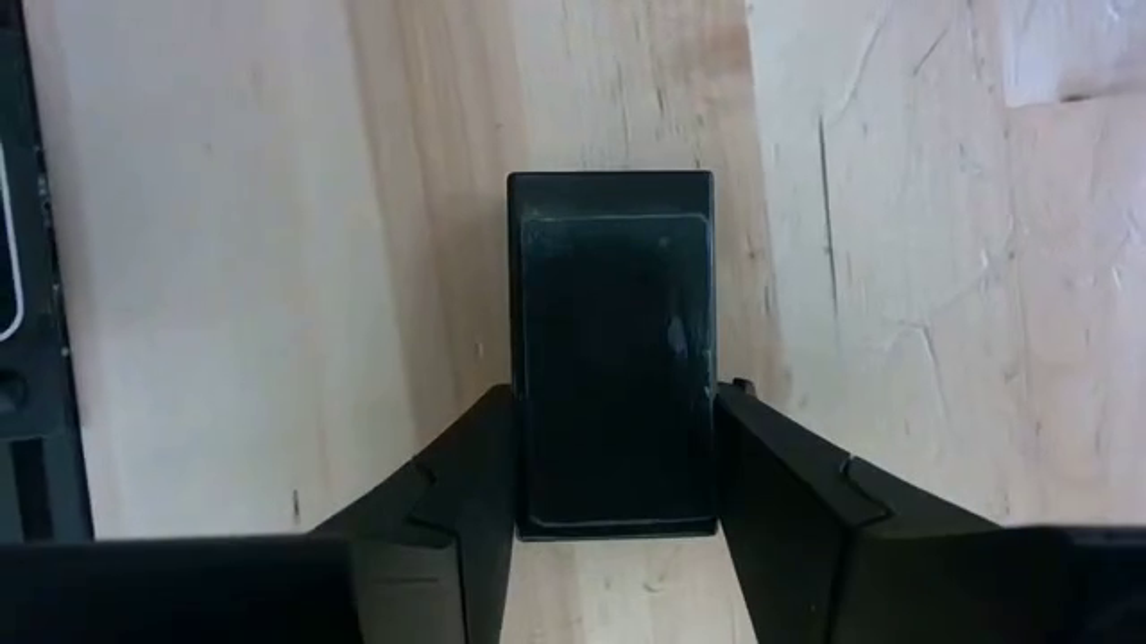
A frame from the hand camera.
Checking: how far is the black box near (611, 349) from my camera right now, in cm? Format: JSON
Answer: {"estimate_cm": 9.4}
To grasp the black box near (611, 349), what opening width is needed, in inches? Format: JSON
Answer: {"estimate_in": 1.3}
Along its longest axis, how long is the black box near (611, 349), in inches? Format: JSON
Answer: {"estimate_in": 2.3}
